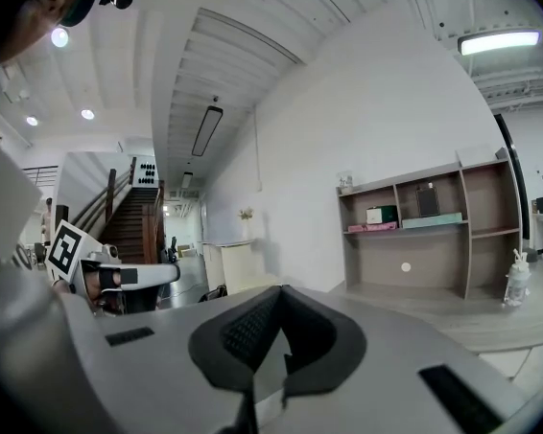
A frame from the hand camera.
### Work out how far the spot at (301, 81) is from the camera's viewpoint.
about 1.09 m

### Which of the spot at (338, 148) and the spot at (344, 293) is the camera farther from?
the spot at (338, 148)

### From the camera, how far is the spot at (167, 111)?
about 1.43 m

